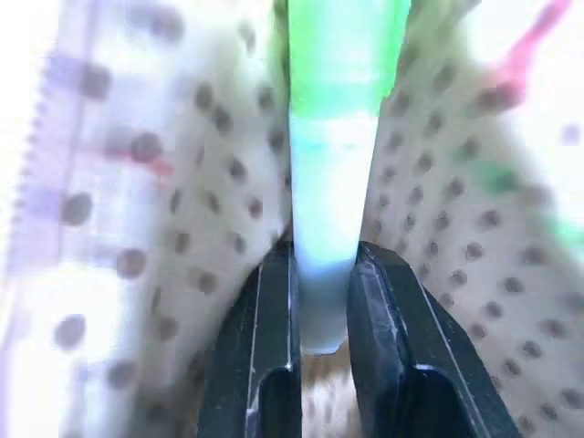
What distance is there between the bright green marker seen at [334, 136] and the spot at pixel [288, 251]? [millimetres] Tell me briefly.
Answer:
About 29 mm, straight-line.
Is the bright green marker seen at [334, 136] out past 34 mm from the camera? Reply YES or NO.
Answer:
YES
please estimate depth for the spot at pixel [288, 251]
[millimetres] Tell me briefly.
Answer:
Somewhere near 83 mm.
